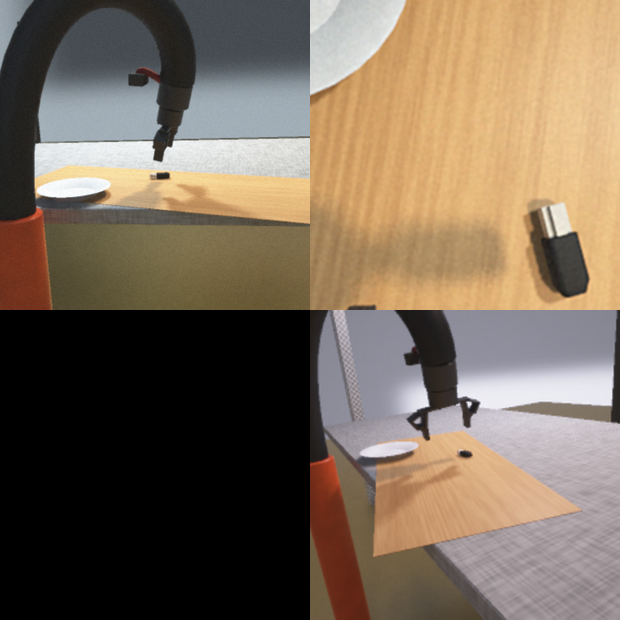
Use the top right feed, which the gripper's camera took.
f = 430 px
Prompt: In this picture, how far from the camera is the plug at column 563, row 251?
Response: 20.0 cm

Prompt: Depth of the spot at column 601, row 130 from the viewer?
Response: 22.8 cm

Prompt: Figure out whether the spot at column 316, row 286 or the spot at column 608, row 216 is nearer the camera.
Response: the spot at column 316, row 286

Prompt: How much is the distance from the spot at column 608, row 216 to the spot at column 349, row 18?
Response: 16.2 cm

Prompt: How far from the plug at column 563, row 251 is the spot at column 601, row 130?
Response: 6.9 cm

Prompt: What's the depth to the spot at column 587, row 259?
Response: 21.5 cm

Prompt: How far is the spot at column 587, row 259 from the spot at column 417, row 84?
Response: 12.2 cm

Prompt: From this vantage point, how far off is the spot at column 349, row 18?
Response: 20.6 cm

